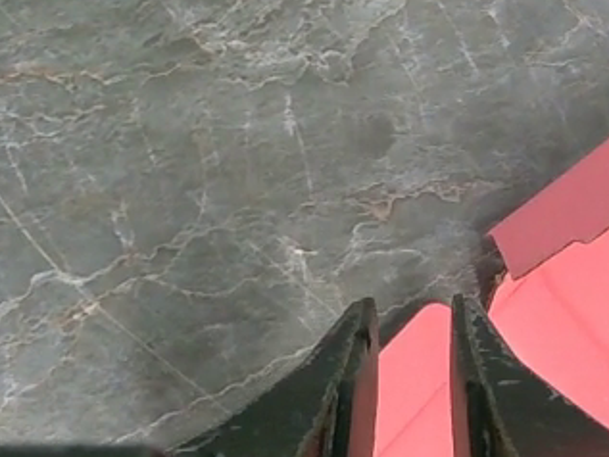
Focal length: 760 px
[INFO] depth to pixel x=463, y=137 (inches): 9
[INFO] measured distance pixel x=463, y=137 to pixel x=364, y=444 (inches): 5
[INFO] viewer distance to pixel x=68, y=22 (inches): 8
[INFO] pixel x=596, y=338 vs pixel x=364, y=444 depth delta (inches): 4
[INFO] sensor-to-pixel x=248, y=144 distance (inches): 8
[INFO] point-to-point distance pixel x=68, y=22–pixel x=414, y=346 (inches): 5
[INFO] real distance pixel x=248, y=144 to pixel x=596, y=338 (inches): 5
